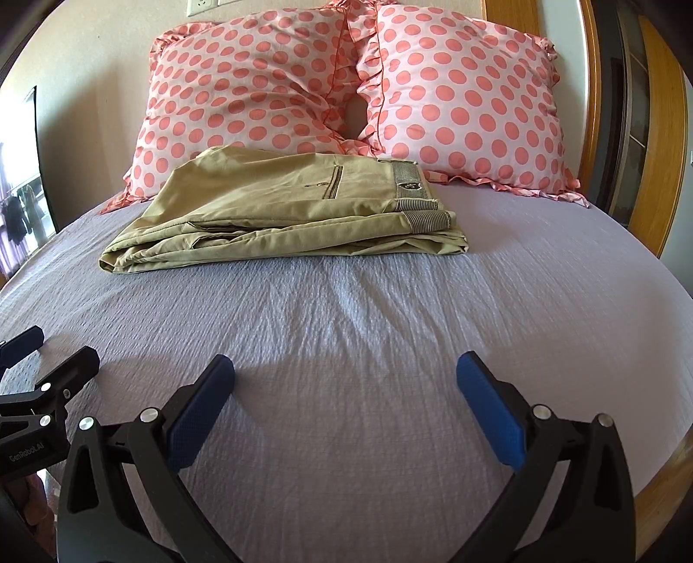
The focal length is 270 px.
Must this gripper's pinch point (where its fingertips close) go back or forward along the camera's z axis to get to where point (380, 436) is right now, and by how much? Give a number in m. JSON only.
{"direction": "back", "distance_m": 0.038}

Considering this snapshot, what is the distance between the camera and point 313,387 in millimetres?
111

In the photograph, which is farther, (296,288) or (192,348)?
(296,288)

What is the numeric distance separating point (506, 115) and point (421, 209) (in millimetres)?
304

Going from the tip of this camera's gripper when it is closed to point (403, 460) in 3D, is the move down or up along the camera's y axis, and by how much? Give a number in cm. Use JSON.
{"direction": "down", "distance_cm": 3.1}

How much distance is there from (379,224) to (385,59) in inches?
15.51

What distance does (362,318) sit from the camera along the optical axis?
0.144 m

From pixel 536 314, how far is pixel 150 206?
15.06 inches

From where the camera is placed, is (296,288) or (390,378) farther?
(296,288)

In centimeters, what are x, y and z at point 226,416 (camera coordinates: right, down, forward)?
(-5.2, 5.8, 9.6)

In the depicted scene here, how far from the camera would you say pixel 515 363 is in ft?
0.373

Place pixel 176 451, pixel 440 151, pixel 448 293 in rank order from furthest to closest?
pixel 440 151
pixel 448 293
pixel 176 451

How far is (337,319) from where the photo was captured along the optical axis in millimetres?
144

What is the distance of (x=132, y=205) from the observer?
1.170ft

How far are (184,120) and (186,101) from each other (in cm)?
5.1

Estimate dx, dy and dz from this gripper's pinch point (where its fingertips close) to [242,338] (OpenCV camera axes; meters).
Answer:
(-0.056, -0.006, 0.003)

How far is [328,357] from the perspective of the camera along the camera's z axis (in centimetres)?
12.4

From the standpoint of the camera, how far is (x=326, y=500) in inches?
2.77

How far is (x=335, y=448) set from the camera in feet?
0.289

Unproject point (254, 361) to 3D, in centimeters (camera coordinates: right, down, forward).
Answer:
(-4.5, 3.9, 12.1)

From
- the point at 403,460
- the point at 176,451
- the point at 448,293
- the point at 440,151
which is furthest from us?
the point at 440,151

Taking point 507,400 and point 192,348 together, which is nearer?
point 507,400

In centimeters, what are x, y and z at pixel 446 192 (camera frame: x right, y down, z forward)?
(13.5, -11.9, 32.7)

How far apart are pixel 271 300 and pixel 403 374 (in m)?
0.088

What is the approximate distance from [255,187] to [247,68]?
290 millimetres

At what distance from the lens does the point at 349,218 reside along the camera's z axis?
0.590 ft

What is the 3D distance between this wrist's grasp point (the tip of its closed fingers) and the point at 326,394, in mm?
26
